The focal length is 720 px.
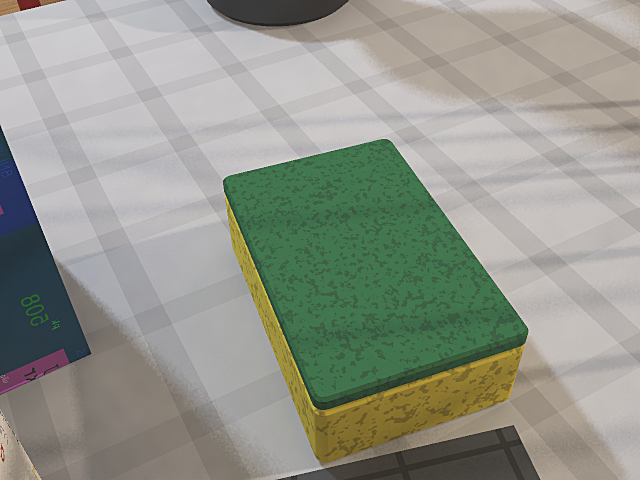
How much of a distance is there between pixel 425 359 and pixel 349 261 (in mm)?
45

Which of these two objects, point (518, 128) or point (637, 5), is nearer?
point (518, 128)

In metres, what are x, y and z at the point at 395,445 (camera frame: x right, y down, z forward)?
(0.024, 0.065, 0.228)

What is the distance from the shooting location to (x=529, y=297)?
0.271 meters

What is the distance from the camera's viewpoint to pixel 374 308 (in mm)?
222

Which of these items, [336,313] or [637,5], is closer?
[336,313]

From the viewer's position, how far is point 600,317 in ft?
0.865

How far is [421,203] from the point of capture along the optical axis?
0.256 meters

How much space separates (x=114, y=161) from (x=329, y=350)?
174mm

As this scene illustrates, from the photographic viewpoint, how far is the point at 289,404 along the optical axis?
0.240 metres

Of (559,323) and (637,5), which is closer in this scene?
(559,323)

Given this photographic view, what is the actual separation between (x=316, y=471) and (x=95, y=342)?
0.311ft

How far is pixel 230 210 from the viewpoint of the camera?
0.876 feet

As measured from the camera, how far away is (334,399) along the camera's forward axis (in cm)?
20.0

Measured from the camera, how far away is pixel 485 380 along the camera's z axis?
22.3cm

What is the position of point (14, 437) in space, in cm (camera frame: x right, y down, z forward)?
(-5.9, 3.8, 14.0)

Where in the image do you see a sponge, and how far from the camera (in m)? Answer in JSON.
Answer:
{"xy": [369, 298], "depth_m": 0.225}

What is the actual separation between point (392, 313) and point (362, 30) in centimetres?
24.6
